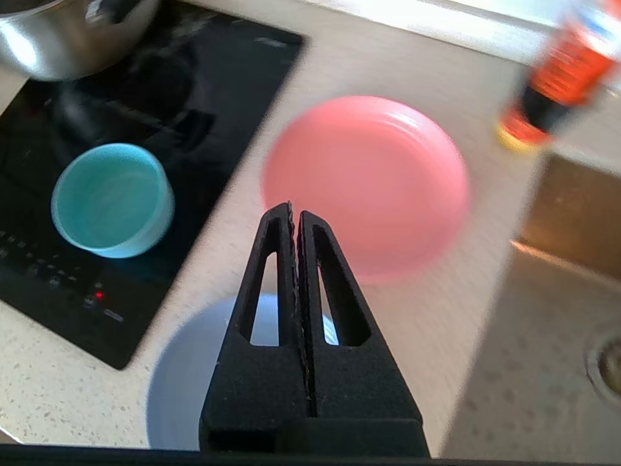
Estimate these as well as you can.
(1) To blur out the bowl at 113,201 for privacy, which half of the image should I blur, right or left?
Solution: left
(2) Would a gripper nudging the blue plate at 184,382 straight to the image's closest side edge push it left or right?
Solution: left
